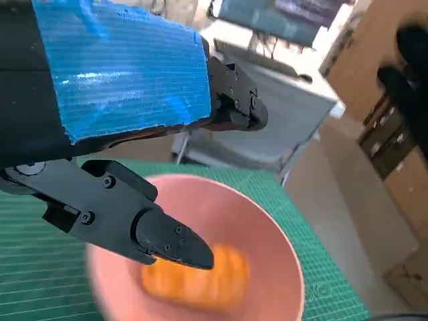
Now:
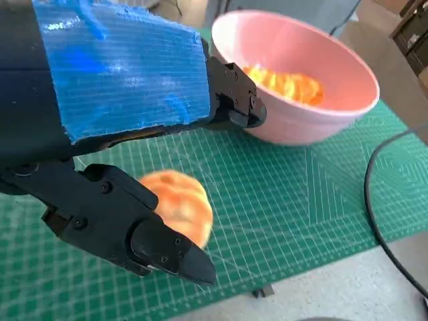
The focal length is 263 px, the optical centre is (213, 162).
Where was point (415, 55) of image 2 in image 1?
[379, 161]
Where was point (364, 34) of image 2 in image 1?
[334, 138]
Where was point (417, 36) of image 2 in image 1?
[379, 145]
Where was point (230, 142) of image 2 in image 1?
out of view
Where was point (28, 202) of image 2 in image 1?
out of view
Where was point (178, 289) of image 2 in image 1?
out of view
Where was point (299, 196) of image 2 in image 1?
out of view
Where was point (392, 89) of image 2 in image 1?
[362, 192]
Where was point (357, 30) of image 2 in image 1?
[327, 134]
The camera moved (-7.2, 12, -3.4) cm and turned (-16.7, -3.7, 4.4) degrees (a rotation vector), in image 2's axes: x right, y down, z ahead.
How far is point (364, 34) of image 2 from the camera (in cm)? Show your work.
Match in image 1: (334, 138)
Lens distortion: small
Without the rotation = (334, 138) rotated by (16.7, 3.7, -4.4) degrees = (361, 42)
Shift in y = 42 - 34 = 8 px, too small to triangulate
Depth ~ 277.2 cm
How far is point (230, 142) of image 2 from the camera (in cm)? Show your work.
Match in image 1: out of view, so can't triangulate
Depth ~ 31.0 cm
